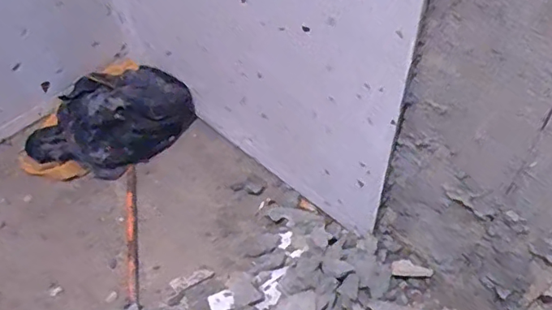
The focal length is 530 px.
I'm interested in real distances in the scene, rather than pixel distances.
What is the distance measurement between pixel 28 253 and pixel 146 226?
0.193 m

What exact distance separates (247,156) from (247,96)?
144 mm

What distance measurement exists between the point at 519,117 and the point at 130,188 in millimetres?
623

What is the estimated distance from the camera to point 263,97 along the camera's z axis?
794 millimetres

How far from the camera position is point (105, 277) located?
0.778m

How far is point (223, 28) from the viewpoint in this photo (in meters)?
0.752

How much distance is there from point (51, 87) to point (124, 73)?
0.430 ft

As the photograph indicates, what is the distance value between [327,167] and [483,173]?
24.0cm

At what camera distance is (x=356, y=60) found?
574mm

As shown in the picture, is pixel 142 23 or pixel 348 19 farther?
pixel 142 23

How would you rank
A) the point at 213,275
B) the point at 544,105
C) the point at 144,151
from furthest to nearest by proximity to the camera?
the point at 144,151 > the point at 213,275 > the point at 544,105

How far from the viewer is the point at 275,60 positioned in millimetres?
717

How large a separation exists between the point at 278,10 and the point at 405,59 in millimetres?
180

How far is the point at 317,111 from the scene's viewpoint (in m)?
0.691

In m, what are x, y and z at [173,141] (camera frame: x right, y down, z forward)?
(-0.180, -0.023, 0.937)

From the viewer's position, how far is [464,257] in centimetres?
67.6

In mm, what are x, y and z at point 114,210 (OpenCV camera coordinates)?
(-264, 91, 874)

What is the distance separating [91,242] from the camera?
0.840 metres

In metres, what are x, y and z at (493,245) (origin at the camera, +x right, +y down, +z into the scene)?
(0.253, 0.105, 0.621)

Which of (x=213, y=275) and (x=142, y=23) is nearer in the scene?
(x=213, y=275)

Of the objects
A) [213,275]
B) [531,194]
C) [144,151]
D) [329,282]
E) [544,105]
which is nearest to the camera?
[544,105]

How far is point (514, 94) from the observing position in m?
0.479

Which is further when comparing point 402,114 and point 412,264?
point 412,264
